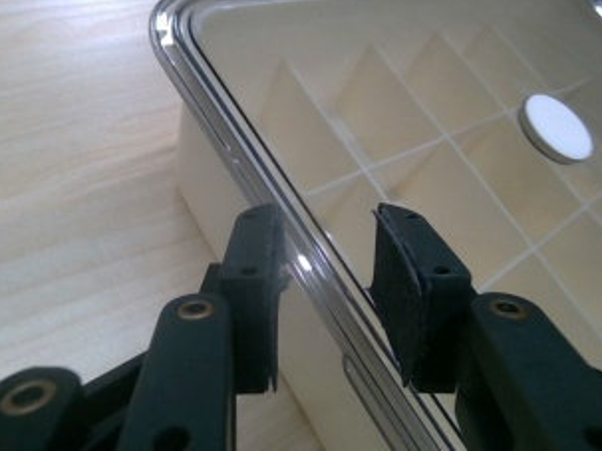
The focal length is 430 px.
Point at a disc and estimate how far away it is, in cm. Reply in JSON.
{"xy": [557, 128], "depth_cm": 23.9}
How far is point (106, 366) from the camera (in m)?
0.154
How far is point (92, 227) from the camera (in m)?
0.177
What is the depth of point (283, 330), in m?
0.142
